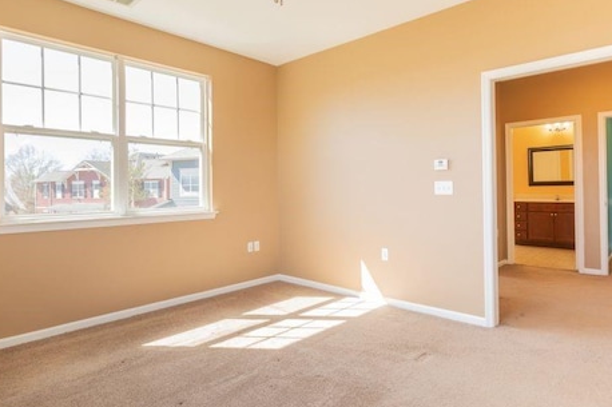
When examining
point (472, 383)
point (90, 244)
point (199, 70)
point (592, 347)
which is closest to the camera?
point (472, 383)

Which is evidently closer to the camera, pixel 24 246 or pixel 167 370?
pixel 167 370

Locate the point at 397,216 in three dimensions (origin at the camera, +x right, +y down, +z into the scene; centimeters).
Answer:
(94, 13, 388)

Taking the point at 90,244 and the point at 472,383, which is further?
the point at 90,244

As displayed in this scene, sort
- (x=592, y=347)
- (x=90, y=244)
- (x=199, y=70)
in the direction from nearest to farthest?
(x=592, y=347)
(x=90, y=244)
(x=199, y=70)

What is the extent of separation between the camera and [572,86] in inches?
199

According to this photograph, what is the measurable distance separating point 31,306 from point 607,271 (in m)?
6.42

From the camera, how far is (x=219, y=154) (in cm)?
450

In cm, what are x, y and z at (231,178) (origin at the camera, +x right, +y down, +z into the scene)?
(-88, -31, 463)

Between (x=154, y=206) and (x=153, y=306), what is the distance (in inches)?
40.0

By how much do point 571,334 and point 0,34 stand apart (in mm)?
5168

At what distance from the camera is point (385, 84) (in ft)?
12.8

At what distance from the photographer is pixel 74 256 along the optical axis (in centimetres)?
347

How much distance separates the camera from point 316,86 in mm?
4604

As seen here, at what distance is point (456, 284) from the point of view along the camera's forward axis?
3.45 m

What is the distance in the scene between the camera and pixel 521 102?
5.53m

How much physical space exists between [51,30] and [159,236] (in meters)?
2.07

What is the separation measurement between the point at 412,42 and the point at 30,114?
345 cm

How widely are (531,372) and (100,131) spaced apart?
400 cm

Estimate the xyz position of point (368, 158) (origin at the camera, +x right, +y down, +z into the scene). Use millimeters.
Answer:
(679, -496, 4104)

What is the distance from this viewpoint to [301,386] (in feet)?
7.98

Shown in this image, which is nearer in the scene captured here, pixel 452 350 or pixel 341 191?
pixel 452 350

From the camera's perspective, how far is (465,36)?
327 cm
